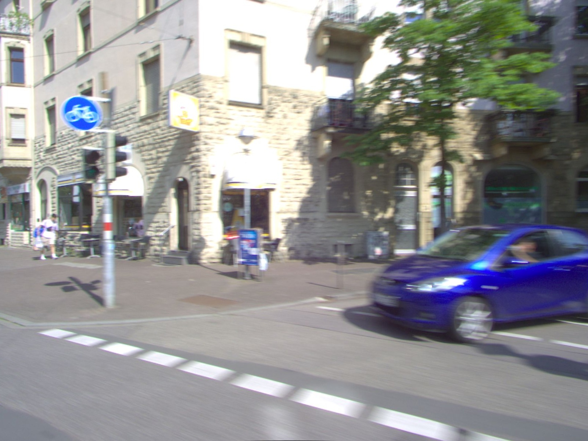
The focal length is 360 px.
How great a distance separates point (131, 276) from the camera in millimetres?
9348

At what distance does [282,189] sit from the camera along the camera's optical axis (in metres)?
12.7

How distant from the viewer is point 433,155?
1450cm

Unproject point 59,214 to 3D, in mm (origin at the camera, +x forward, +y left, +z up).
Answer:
(17796, 11674, 286)

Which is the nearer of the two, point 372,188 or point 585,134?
point 372,188

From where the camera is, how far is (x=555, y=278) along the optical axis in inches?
194

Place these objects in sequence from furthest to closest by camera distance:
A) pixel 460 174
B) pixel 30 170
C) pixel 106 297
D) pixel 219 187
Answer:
pixel 30 170 → pixel 460 174 → pixel 219 187 → pixel 106 297

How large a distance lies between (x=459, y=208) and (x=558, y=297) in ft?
34.3

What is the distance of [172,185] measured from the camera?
41.0ft

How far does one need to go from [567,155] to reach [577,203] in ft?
6.58

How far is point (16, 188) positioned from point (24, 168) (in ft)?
5.79

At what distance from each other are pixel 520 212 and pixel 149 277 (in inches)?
573

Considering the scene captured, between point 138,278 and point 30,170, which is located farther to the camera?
point 30,170

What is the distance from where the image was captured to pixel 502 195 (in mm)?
18696

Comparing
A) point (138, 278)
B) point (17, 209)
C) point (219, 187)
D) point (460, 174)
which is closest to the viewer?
point (138, 278)

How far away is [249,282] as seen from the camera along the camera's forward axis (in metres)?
8.70

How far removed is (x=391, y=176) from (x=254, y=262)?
24.5 ft

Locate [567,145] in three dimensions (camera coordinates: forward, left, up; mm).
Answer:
(15309, -11409, 3017)

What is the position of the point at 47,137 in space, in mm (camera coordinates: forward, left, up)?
(18758, 12923, 4153)

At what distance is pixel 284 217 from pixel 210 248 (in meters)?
2.79

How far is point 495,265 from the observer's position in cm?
475

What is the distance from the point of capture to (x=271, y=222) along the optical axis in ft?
41.2

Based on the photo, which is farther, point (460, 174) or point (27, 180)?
point (27, 180)
